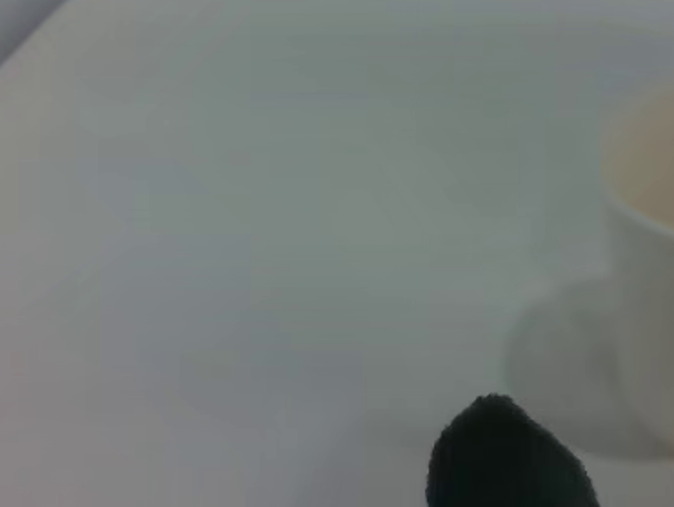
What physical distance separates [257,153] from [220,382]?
0.393 feet

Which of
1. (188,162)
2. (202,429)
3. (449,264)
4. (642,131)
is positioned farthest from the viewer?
(188,162)

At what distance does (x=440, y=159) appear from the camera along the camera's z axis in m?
0.41

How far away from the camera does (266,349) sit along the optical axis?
0.34 meters

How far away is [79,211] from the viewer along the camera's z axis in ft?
1.34

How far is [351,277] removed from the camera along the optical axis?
0.36 metres

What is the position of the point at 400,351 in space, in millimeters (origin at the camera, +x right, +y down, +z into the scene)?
(19, 29, 333)

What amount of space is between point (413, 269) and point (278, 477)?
0.09 meters

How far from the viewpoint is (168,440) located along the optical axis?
31.7 centimetres

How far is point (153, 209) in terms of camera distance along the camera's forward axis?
1.322 ft

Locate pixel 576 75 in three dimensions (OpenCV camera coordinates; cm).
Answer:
(9.6, -7.1, 44.0)

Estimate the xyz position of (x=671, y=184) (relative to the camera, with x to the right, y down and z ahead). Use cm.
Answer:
(8.5, -1.8, 28.2)

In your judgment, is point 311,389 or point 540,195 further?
point 540,195

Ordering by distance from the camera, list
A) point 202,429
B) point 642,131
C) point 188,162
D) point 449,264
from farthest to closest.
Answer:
point 188,162
point 449,264
point 202,429
point 642,131

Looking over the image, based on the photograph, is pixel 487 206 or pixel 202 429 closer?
pixel 202 429

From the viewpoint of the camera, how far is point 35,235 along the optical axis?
39.9 cm

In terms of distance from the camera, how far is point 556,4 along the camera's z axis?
0.49 meters

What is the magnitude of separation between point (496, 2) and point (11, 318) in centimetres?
25.8

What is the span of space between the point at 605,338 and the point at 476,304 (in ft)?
0.13

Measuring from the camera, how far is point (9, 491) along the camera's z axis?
30.9cm

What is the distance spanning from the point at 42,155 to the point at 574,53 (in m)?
0.22

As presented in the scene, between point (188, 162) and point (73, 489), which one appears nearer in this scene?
point (73, 489)

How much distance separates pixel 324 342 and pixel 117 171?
5.16 inches
